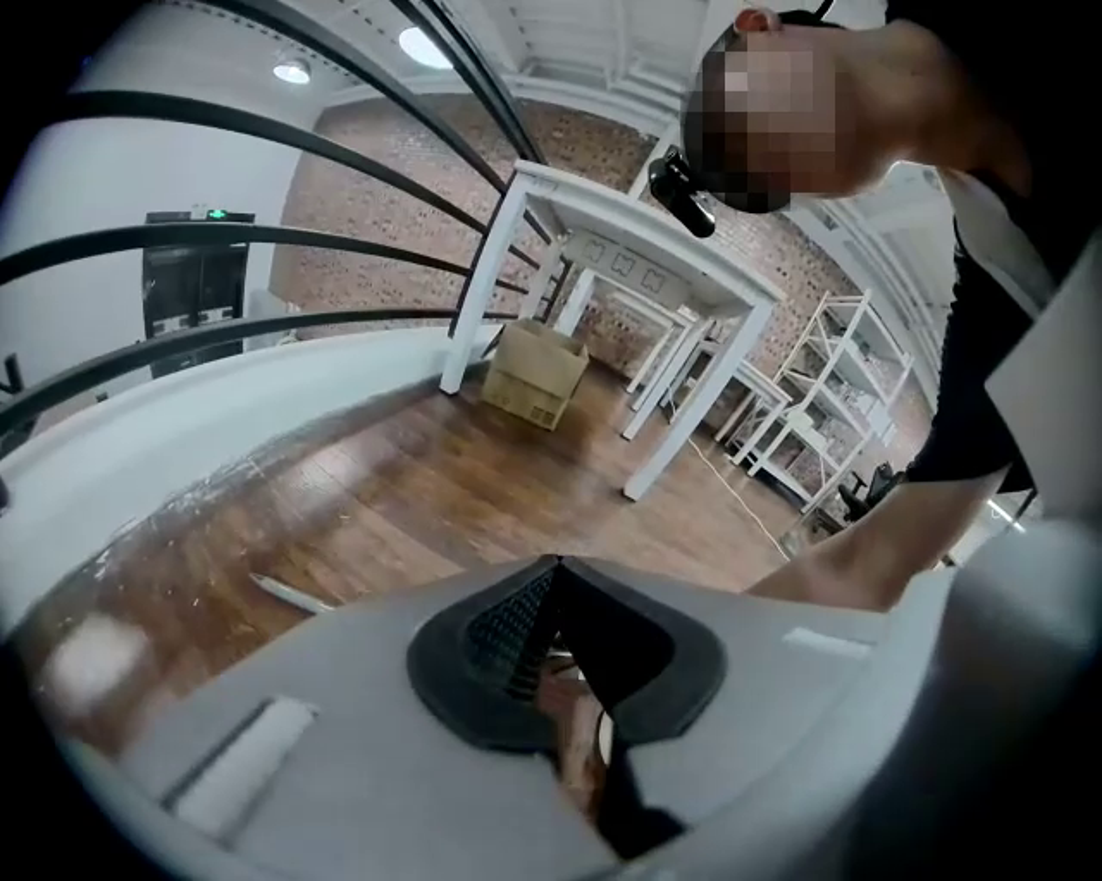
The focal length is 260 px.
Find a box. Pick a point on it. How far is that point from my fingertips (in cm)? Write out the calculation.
Where the fingertips would meet: at (571, 555), depth ≈ 11.0 cm
Box: at (538, 369), depth ≈ 81.7 cm
Ahead = object depth - fingertip depth = 81.7 - 11.0 = 70.7 cm
Right of the fingertips ≈ -5.8 cm
Down from the fingertips ≈ -26.9 cm
Total distance = √(ahead² + right² + down²) = √(70.7² + (-5.8)² + (-26.9)²) = 75.9 cm
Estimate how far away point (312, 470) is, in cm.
41.1
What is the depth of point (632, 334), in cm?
219.2
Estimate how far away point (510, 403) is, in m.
0.89
